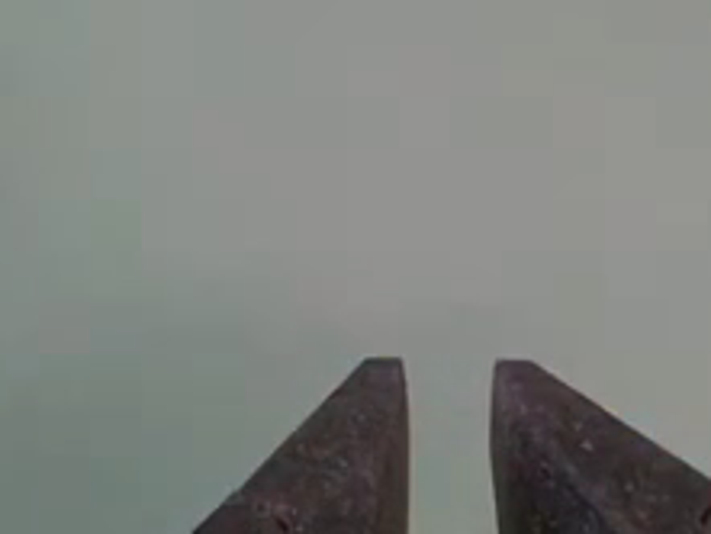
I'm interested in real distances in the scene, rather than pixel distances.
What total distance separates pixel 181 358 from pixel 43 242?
0.024 meters

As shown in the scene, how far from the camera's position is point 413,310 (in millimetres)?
153

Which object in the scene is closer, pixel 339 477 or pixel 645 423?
pixel 339 477

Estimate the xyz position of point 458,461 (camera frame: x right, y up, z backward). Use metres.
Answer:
(0.015, -0.029, -0.155)

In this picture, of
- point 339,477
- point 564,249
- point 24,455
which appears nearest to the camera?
point 339,477

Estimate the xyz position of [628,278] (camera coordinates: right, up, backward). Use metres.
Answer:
(0.044, -0.002, -0.167)

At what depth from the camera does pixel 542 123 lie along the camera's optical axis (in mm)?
162

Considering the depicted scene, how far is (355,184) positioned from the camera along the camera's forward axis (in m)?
0.150

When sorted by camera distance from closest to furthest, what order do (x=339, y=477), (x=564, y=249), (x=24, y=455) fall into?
(x=339, y=477), (x=24, y=455), (x=564, y=249)

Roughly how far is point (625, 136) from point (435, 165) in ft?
0.113

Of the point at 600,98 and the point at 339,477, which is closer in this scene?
the point at 339,477

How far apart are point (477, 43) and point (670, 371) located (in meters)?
0.061

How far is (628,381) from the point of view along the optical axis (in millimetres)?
166

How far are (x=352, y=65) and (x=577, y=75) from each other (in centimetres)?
3.9

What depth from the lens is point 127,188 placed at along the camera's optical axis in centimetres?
13.9

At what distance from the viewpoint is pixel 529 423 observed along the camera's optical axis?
8.9 cm

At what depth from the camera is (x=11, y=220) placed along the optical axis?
0.133 m

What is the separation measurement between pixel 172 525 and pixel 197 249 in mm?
37

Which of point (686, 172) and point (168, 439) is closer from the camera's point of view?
point (168, 439)

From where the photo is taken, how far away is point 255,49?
0.146m

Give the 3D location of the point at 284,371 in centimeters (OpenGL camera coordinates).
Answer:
(-1.0, -1.4, -14.5)

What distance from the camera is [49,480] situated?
0.134 m
